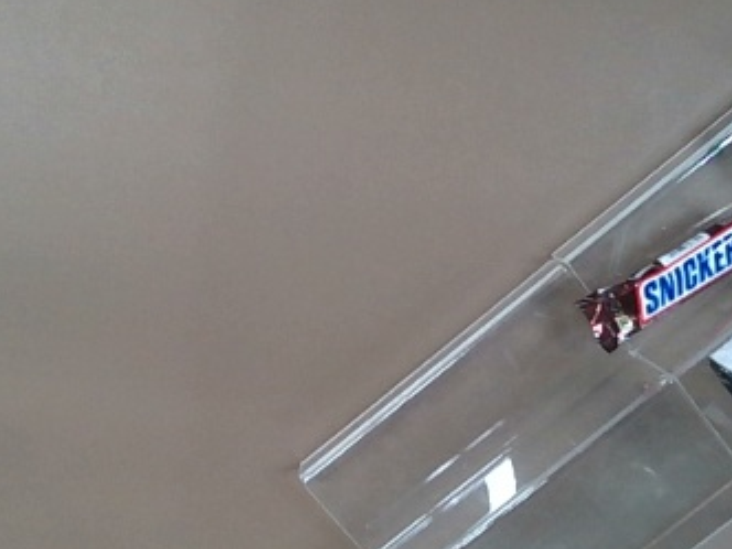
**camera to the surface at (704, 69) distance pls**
Roughly 23.2 in.

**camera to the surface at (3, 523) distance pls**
Roughly 23.9 in.

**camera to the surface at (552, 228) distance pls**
Roughly 23.5 in.

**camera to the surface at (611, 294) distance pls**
Roughly 21.0 in.

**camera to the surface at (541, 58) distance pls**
Roughly 23.0 in.

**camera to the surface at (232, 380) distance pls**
Roughly 23.7 in.

